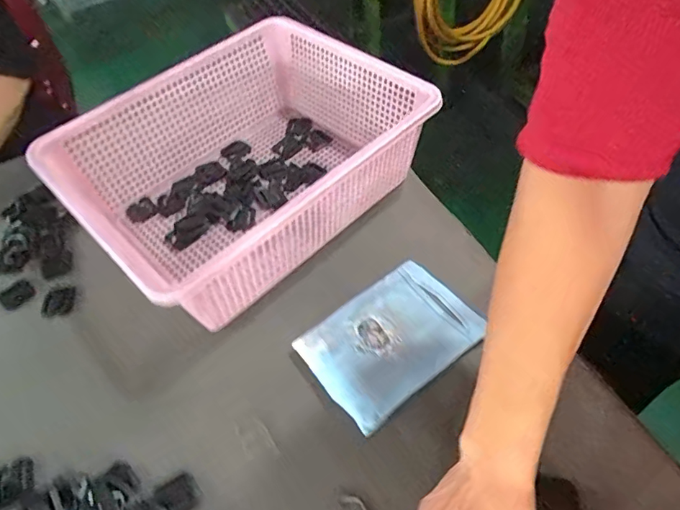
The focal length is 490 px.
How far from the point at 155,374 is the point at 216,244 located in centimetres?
17.1

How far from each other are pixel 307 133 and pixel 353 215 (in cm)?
19.0

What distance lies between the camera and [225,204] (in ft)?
2.12

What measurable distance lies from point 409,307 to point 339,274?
0.12m

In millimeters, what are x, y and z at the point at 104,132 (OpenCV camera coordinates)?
(-283, -148, 594)

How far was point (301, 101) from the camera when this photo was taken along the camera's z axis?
734mm

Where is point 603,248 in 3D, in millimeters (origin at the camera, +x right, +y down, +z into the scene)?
(164, -4, 306)

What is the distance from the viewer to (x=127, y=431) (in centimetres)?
47.3

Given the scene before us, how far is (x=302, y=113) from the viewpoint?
744mm

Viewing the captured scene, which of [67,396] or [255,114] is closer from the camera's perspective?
[67,396]

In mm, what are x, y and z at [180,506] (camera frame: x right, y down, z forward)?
(-137, 217, 428)

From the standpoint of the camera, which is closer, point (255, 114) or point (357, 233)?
point (357, 233)

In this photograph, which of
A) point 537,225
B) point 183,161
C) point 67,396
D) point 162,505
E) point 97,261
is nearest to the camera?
point 537,225

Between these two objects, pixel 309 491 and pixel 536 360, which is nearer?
pixel 536 360

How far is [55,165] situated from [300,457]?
1.399 ft

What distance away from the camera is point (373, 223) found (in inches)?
23.97

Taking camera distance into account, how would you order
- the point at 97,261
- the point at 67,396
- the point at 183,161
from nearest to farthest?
1. the point at 67,396
2. the point at 97,261
3. the point at 183,161

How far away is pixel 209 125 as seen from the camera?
69.8 centimetres

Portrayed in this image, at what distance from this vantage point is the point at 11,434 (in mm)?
489

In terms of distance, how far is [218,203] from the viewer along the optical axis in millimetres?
650

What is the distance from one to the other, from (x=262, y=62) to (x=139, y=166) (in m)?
0.23

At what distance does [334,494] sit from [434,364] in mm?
145

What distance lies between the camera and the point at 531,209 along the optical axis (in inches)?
12.06
